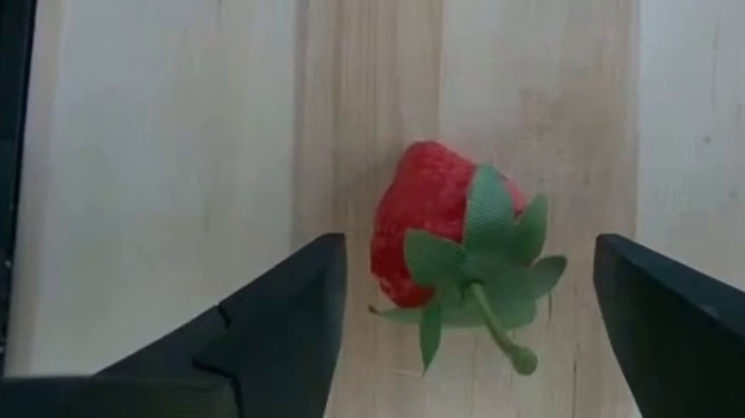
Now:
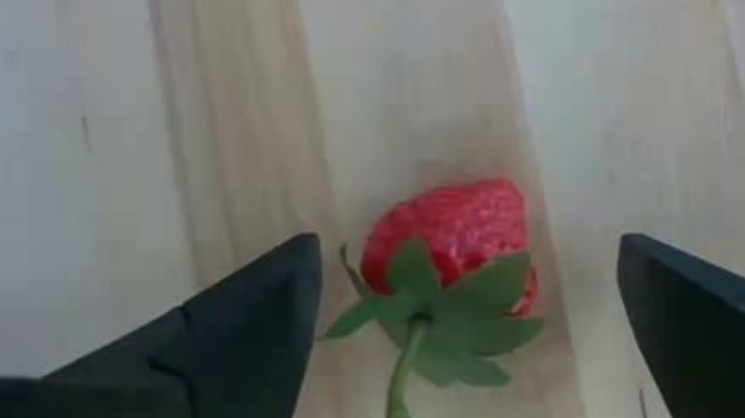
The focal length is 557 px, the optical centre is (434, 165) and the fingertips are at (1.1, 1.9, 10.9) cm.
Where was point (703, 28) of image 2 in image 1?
out of view
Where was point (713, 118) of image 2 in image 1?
out of view
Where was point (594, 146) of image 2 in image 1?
[697, 120]
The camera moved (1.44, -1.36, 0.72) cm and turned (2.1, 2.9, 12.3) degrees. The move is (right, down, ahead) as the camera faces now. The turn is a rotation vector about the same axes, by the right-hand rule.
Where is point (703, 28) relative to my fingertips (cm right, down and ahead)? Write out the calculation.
Match in image 1: out of view, so can't triangulate
Depth by eye: about 11.6 cm
Right of the camera = (x - centre x) * depth / focal length = (703 - 434) * 11.6 / 557 = 5.6 cm
Down from the camera = (y - centre y) * depth / focal length = (28 - 165) * 11.6 / 557 = -2.9 cm
Offset = (right, down, depth) - fingertips = (5.6, -2.9, 11.6) - (1.1, 1.9, 10.9) = (4.5, -4.8, 0.7) cm
Between the fingers? no
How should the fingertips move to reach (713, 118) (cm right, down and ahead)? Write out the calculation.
Match in image 1: out of view, so can't triangulate
Depth by eye: about 11.4 cm
Right of the camera = (x - centre x) * depth / focal length = (713 - 434) * 11.4 / 557 = 5.7 cm
Down from the camera = (y - centre y) * depth / focal length = (118 - 165) * 11.4 / 557 = -1.0 cm
Offset = (right, down, depth) - fingertips = (5.7, -1.0, 11.4) - (1.1, 1.9, 10.9) = (4.6, -2.9, 0.5) cm
Between the fingers? no
